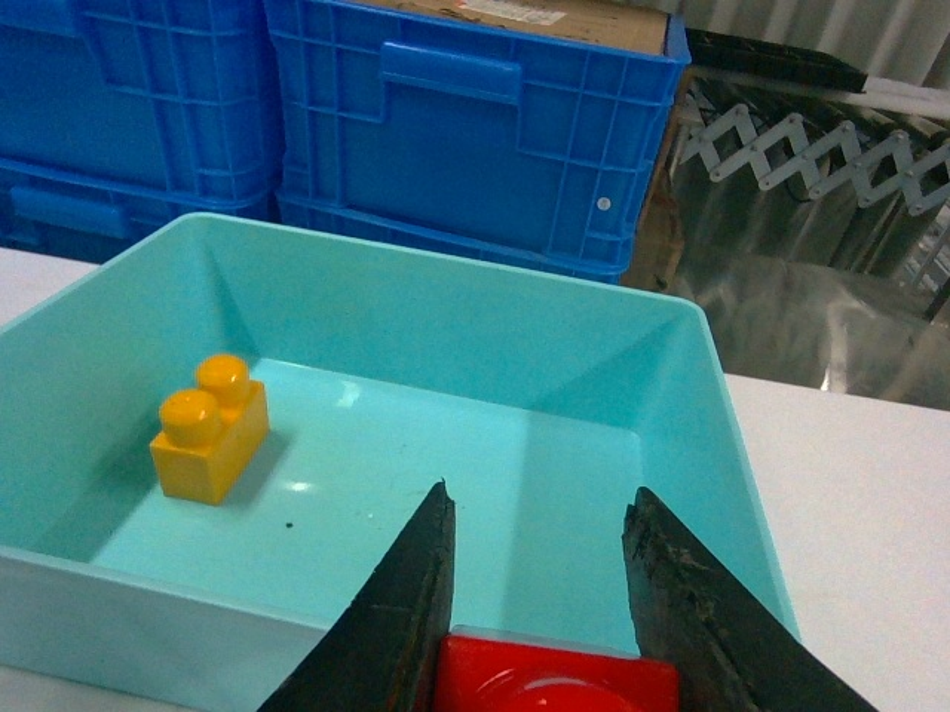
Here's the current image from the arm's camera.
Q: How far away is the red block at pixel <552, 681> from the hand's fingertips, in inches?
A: ~1.3 in.
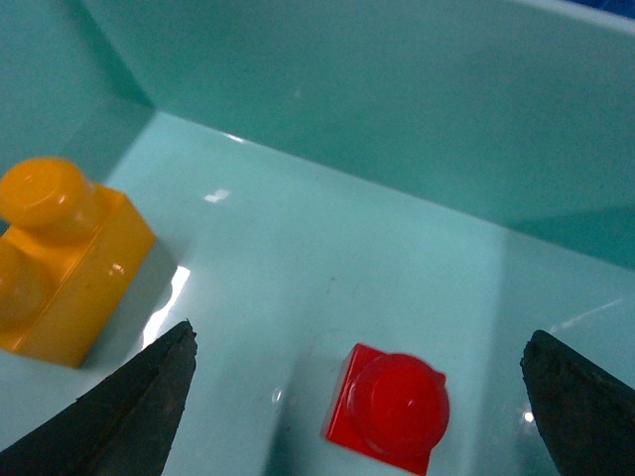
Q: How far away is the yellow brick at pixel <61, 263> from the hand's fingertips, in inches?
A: ~4.0 in.
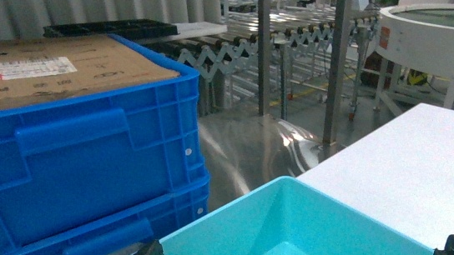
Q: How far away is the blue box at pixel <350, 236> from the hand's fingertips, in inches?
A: ~11.2 in.
